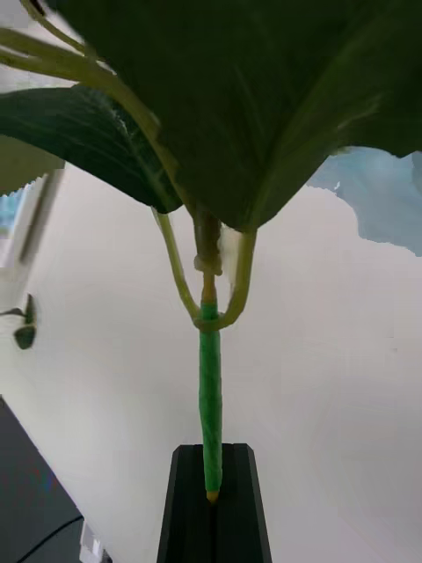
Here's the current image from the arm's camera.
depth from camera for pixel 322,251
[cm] 29.1 centimetres
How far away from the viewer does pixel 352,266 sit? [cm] 27.4 centimetres
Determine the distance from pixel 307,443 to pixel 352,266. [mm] 146 millimetres
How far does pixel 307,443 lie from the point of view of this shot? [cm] 27.2 centimetres
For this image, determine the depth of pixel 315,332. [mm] 283 millimetres
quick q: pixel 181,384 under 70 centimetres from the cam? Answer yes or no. yes
